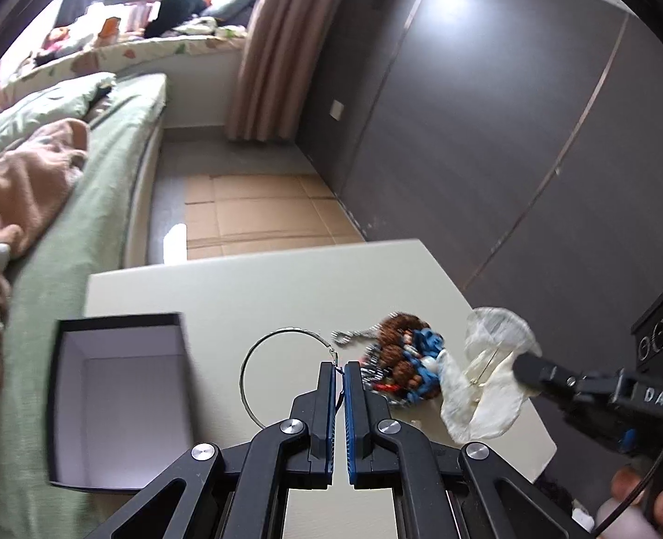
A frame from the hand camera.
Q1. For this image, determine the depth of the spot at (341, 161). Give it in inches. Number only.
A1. 49.3

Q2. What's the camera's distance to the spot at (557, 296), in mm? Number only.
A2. 493

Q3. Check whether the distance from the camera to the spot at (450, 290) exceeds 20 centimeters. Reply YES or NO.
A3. YES

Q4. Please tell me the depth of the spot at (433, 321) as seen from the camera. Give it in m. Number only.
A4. 0.310

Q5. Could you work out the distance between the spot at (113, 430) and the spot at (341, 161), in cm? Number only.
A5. 128.6

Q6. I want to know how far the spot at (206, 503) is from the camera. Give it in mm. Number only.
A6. 47

